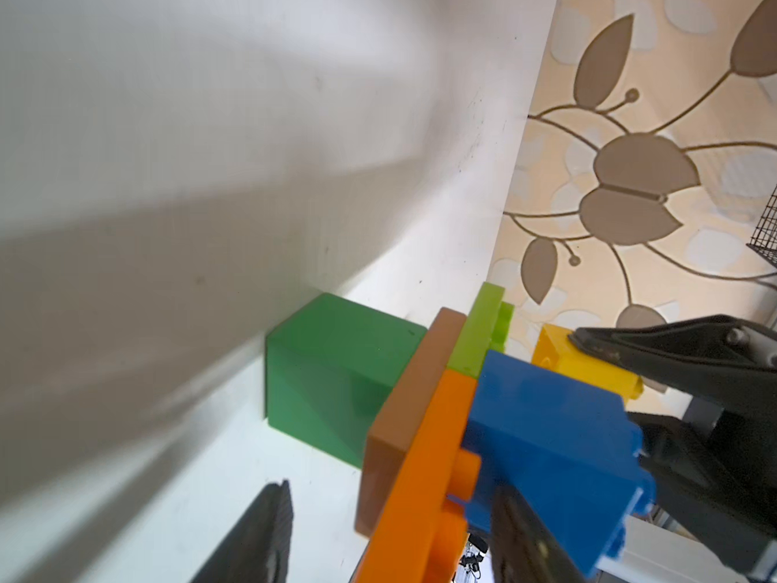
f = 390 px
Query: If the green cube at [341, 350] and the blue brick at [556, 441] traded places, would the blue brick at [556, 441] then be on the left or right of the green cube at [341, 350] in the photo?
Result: left
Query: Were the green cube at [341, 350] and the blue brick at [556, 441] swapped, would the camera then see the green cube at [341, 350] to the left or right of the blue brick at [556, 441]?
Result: right
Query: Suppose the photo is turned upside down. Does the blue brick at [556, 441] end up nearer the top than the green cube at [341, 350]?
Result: yes
